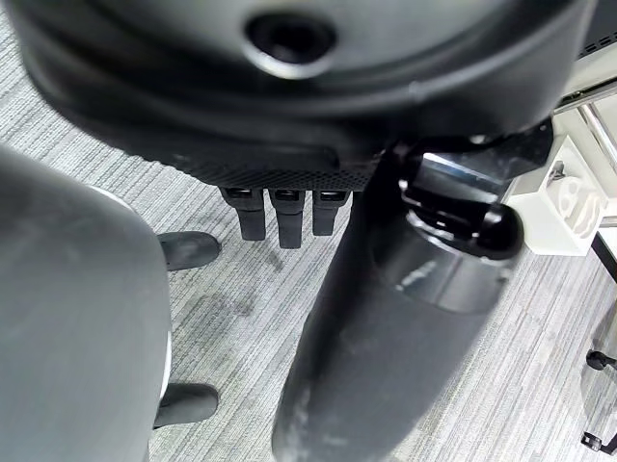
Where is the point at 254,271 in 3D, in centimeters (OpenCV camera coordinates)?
(-14.6, 6.4, 63.3)

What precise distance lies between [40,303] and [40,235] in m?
0.028

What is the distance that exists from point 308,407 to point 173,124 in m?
0.081

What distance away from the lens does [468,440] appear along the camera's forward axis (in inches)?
31.56

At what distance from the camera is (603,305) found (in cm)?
105.8

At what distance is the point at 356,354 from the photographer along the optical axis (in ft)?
0.234

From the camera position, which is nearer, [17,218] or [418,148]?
[418,148]

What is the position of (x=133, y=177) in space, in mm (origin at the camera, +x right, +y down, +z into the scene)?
(-353, -123, 548)

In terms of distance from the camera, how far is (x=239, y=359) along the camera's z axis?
632mm

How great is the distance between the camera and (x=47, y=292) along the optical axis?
4.46 inches

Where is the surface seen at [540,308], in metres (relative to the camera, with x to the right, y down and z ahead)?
(0.696, 0.208, 0.914)

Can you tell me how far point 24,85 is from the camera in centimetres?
49.1

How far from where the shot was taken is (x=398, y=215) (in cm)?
6.1

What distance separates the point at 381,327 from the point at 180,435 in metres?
0.713

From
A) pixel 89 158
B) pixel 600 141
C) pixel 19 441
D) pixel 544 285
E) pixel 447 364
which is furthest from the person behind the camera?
pixel 544 285

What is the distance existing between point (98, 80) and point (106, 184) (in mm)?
608

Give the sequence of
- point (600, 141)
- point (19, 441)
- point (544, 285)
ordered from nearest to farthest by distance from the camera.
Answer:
point (19, 441) < point (600, 141) < point (544, 285)

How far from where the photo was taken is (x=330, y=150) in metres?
0.063

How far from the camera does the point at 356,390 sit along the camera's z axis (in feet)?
0.247

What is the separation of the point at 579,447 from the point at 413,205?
4.979 ft

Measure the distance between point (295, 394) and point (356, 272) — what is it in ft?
0.156

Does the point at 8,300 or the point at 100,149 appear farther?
the point at 100,149

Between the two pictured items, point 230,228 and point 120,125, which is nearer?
point 120,125
